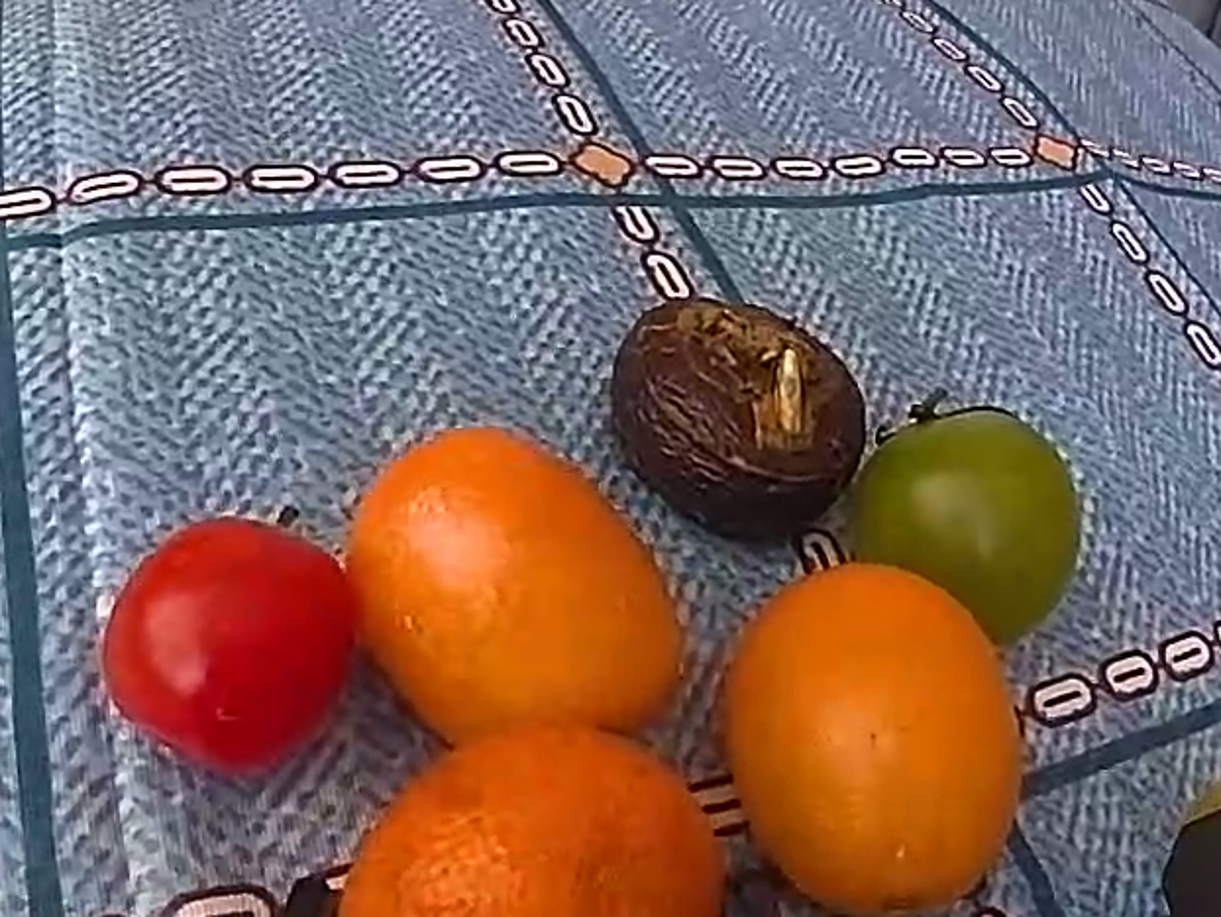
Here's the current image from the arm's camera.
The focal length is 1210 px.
**Looking at a see-through print of this image from behind, is the red tomato located at (234, 627) to the left or right of the roundish orange located at (866, 705)?**
right

**To reach the roundish orange located at (866, 705) from the image centre, should the gripper move away from or towards the image's left edge?**
away from

